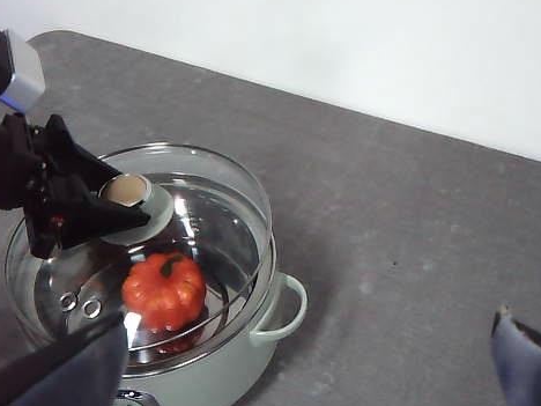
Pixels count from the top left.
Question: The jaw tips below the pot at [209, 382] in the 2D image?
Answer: No

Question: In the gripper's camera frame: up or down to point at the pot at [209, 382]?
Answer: Down

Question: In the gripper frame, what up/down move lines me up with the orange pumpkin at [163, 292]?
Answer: 16.8 cm down

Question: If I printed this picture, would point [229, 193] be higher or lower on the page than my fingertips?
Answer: Higher

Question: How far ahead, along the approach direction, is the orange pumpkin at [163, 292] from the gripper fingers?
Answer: 32.6 cm

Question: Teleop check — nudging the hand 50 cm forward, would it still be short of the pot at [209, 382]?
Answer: No

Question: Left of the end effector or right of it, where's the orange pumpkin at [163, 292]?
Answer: Left

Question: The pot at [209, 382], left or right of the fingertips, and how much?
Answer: 8.8 cm to the left

